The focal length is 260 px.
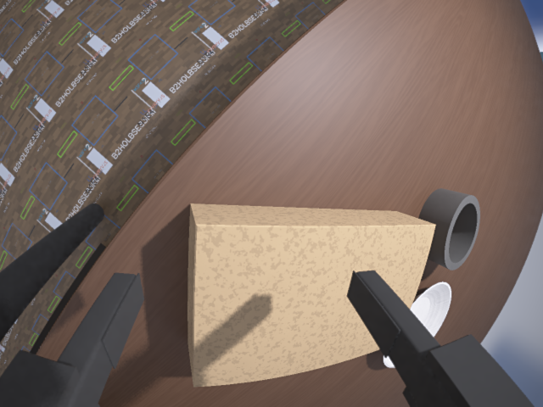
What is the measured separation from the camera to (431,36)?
0.250 meters

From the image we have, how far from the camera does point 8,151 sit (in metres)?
0.684

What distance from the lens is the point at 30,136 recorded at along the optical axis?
0.720 meters

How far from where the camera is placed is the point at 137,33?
804 mm

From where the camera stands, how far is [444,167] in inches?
11.52

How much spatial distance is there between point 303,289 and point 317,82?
0.168 metres

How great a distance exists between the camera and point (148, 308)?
0.641 feet

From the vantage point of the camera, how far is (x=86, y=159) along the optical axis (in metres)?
0.842

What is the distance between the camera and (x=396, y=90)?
0.240m

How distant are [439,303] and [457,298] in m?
0.106

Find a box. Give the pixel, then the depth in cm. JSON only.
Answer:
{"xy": [289, 286], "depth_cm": 16.9}

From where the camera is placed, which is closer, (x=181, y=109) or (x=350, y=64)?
(x=350, y=64)

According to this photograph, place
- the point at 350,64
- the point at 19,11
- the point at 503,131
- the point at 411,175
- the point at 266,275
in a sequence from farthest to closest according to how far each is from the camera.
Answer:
the point at 19,11 → the point at 503,131 → the point at 411,175 → the point at 350,64 → the point at 266,275

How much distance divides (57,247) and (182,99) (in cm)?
72.1

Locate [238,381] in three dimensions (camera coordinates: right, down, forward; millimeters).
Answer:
(-22, 145, 176)

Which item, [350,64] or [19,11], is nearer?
[350,64]

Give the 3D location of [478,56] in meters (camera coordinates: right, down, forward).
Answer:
(0.370, -0.248, 0.301)

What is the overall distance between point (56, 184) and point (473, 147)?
129.4 cm
